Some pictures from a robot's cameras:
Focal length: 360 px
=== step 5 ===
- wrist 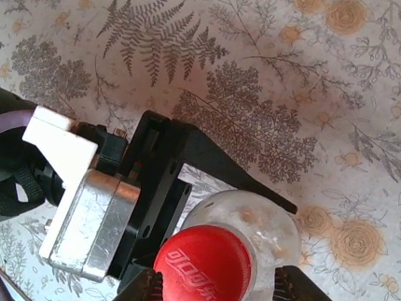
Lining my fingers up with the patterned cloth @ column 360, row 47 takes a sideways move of 142 millimeters right.
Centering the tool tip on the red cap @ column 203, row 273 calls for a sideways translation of 5 millimeters left.
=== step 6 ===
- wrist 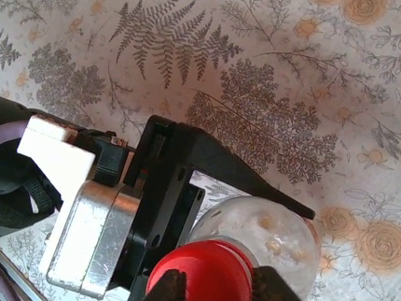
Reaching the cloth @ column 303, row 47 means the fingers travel 86 millimeters right, 13 millimeters up and 291 millimeters forward.
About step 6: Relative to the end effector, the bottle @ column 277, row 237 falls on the right.
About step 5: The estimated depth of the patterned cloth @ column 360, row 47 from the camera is 350 millimeters.
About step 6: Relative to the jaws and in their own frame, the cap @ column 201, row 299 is 5 millimeters left, 10 millimeters down and 4 millimeters forward.
